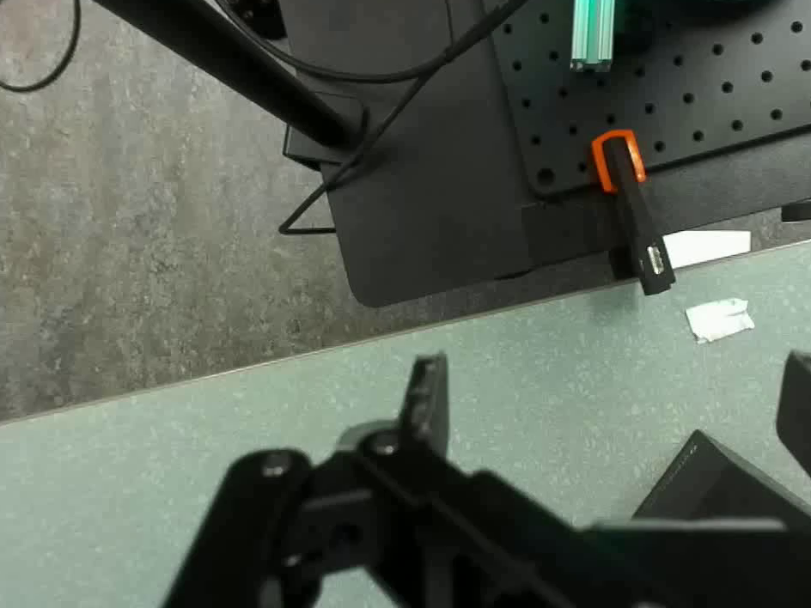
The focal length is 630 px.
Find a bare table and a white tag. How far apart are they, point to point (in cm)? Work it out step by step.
Bare table: pixel (145, 507), depth: about 49.9 cm
White tag: pixel (722, 325), depth: about 44.7 cm
Difference across the image: about 46.1 cm
Depth difference = 49.9 - 44.7 = 5.2 cm
Distance = sqrt(difference across the image^2 + depth difference^2) = sqrt(46.1^2 + 5.2^2) = 46.4 cm
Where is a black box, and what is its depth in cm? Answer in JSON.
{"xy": [677, 479], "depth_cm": 42.6}
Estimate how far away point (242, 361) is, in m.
1.499
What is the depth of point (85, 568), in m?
0.505
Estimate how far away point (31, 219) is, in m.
1.553
